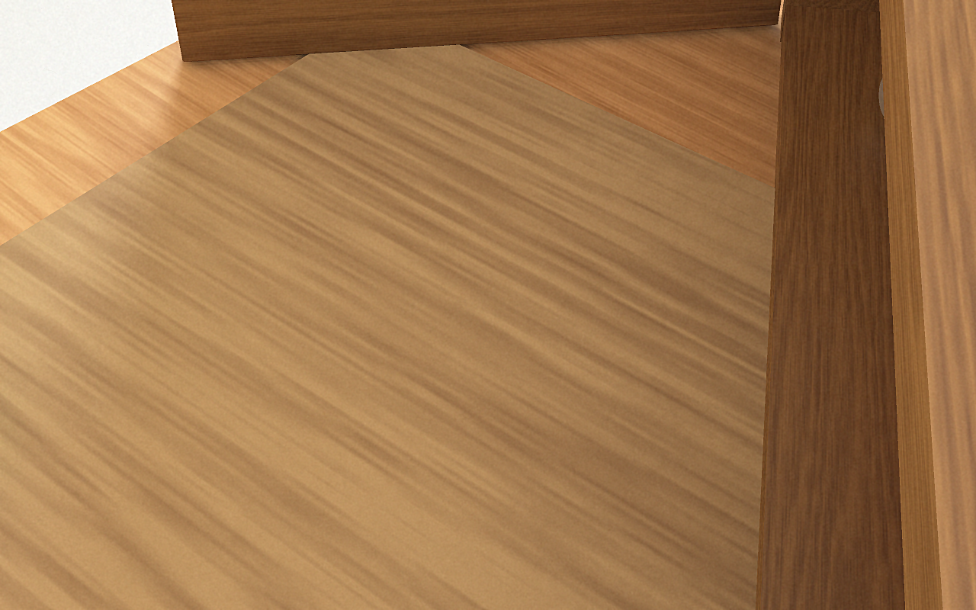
what depth is point x=846, y=363 at 43.6cm
Need depth of point x=839, y=117 from the camera. 52.6cm
What's the z-distance of point x=947, y=306 from the camera? 17.0cm
Can you tell if point x=831, y=248 is more than 21cm away from the camera? (yes/no) Yes
camera to point x=605, y=515 distance pls 41.5cm
What's the camera's distance to point x=779, y=19? 60.6cm
